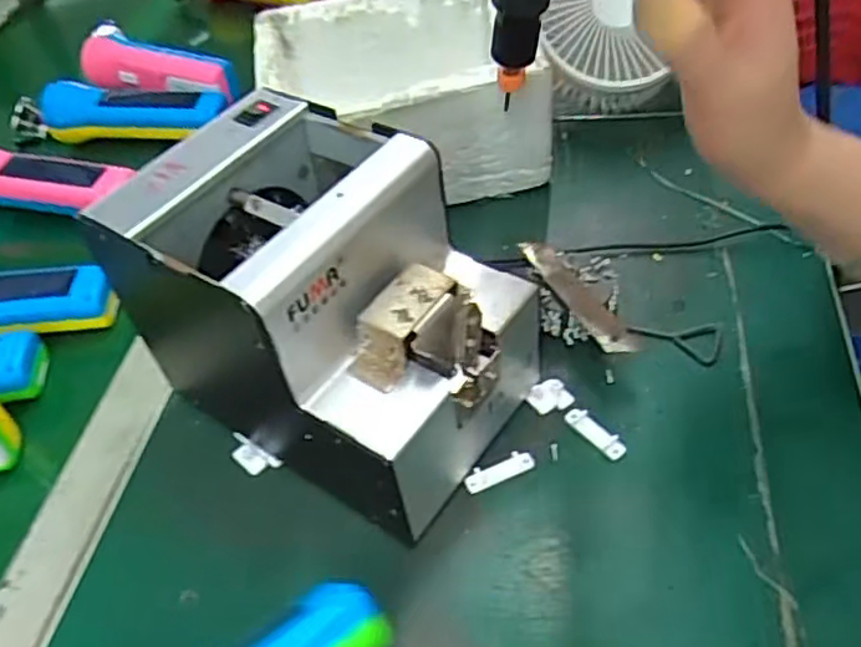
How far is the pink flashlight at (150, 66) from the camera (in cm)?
71.1
